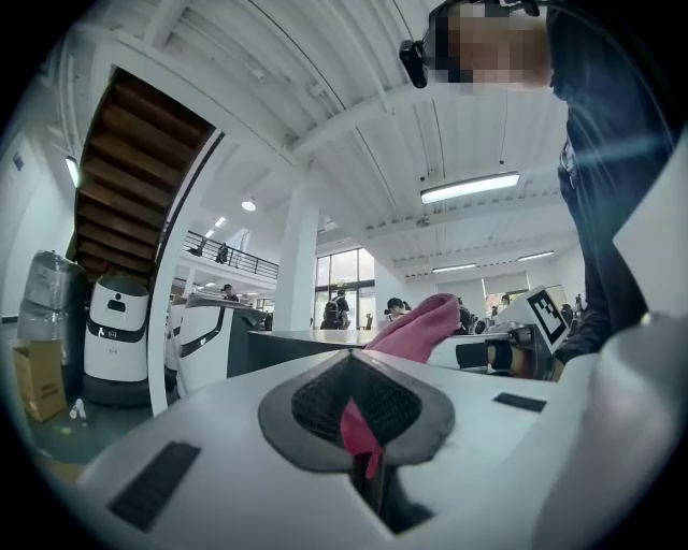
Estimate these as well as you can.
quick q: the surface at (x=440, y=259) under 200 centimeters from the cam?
No.
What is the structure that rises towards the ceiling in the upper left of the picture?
A wooden staircase
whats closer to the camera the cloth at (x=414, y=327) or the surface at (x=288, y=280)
cloth at (x=414, y=327)
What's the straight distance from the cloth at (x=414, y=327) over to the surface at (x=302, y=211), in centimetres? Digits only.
151
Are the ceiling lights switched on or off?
Switched on
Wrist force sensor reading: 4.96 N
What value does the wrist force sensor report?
The wrist force sensor reports 4.96 N.
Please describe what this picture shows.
A wide-angle view of a busy, white-walled indoor space shows pink fabric near a dark gripper opening, a person in dark clothing on the right, and white robot-like machines on the left.
